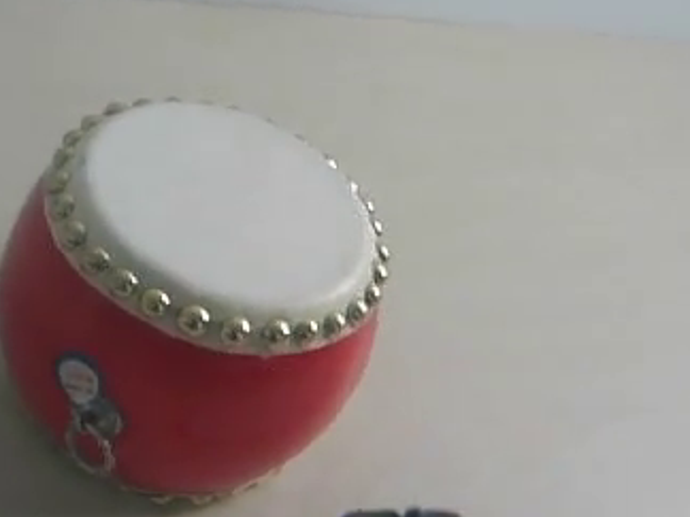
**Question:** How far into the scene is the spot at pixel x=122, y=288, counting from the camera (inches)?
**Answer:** 13.1

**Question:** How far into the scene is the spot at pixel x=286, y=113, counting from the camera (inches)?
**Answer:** 24.5

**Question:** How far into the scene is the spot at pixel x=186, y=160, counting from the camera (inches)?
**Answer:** 14.9

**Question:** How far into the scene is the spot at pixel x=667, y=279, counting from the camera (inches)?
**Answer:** 25.3

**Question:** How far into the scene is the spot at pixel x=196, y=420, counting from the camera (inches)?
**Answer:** 13.8

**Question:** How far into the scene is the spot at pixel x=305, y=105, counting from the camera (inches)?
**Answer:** 25.1

